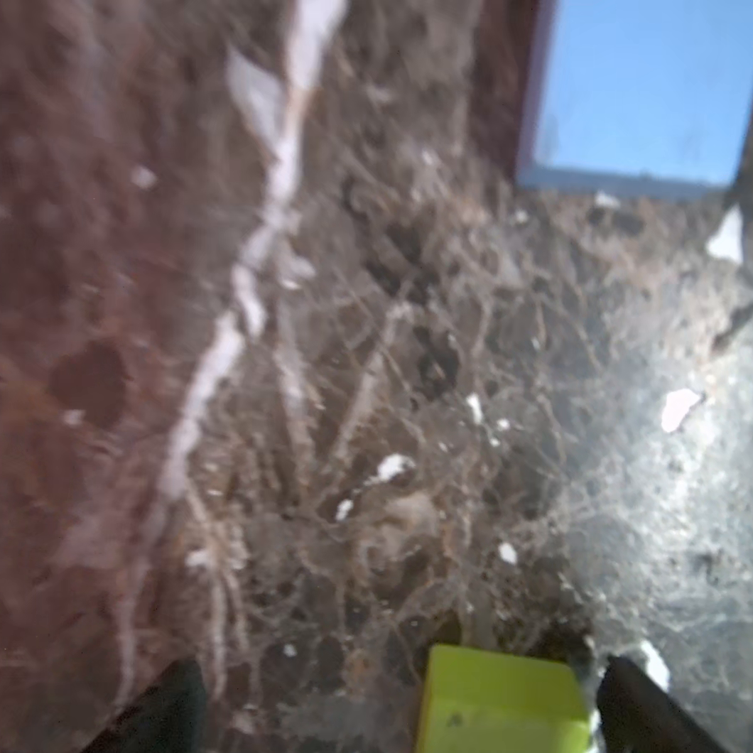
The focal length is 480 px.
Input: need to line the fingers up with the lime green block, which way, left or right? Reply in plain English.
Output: right
